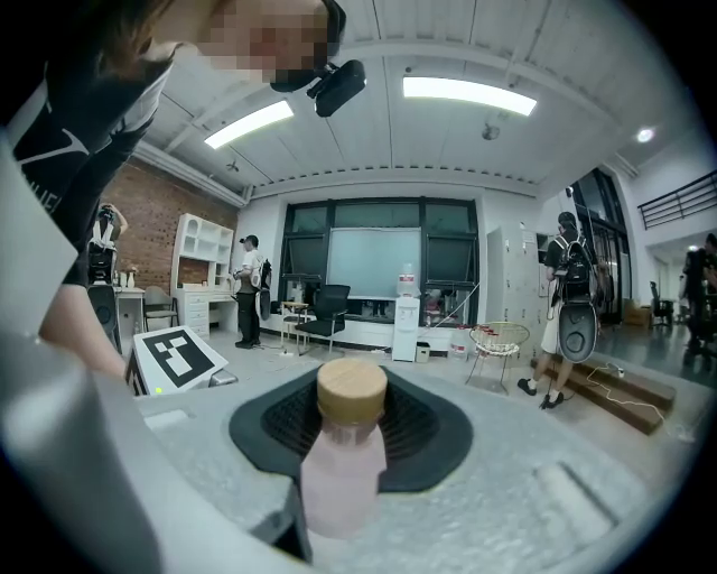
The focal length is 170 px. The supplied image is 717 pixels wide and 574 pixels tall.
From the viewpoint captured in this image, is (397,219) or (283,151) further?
(397,219)

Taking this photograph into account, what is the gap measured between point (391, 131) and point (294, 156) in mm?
1406

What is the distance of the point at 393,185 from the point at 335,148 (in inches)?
39.98

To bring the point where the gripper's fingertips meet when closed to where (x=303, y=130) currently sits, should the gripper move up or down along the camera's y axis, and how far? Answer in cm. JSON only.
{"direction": "up", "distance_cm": 191.0}

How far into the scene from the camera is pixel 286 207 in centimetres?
298.4

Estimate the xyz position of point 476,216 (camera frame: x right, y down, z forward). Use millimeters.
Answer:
(1960, -1104, 2342)

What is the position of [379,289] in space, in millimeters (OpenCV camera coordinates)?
(352, 93, 2710)

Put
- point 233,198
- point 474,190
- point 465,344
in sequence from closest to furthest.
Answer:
point 465,344 → point 474,190 → point 233,198

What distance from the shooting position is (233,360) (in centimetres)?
155.2

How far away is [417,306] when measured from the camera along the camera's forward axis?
200.3 cm

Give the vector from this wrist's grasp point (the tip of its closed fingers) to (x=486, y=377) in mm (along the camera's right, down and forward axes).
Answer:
(1441, 982, 1361)

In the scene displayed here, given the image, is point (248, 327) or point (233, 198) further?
point (233, 198)

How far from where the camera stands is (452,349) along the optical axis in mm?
1965

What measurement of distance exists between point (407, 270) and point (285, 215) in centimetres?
247.5

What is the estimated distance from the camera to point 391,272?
8.794 feet

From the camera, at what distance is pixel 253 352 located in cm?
186.1

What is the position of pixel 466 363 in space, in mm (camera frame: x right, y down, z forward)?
(1384, 1013, 1815)

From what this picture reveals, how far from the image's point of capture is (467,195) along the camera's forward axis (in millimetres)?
2305

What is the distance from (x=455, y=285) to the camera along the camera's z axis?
2.429 metres

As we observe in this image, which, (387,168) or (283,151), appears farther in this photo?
(387,168)

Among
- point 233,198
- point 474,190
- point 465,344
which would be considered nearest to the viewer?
point 465,344

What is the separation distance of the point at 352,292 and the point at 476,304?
199.6cm

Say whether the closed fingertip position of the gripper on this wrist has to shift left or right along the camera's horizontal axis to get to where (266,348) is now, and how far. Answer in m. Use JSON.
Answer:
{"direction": "left", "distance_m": 1.238}

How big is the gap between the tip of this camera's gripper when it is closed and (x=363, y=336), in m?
2.437

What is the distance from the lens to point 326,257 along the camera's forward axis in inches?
112.12

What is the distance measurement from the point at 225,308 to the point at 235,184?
2.370 m

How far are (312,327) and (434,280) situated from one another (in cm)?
192.3
